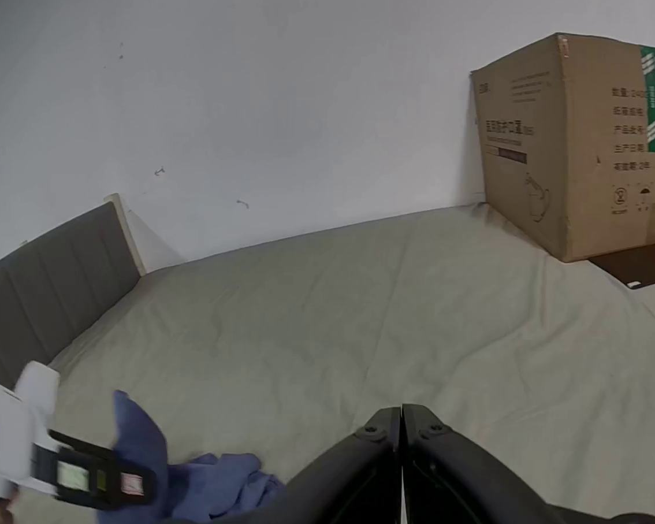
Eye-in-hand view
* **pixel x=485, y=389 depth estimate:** 37.2 cm
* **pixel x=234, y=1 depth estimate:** 96.5 cm
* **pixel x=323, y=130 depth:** 113.0 cm
